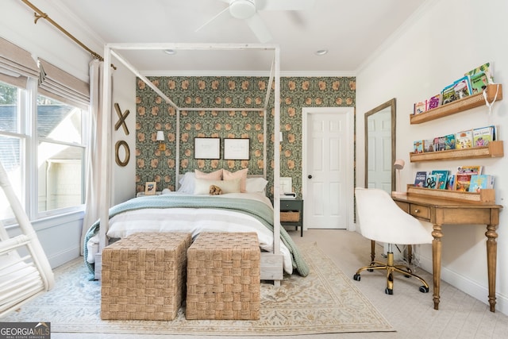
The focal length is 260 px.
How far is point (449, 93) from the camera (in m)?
2.192
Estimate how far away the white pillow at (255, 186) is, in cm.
394.3
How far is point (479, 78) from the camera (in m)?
1.898
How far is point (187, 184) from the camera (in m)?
3.933
